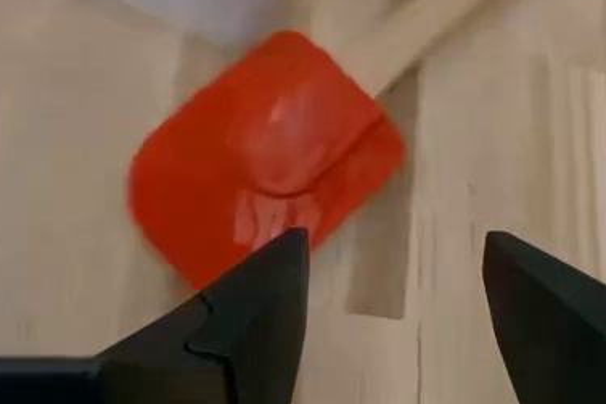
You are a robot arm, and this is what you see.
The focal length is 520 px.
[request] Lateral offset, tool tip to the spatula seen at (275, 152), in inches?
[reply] left: 1.4 inches
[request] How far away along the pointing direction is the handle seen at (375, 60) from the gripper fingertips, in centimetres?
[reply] 10.6 centimetres
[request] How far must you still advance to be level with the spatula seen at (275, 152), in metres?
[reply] 0.063 metres
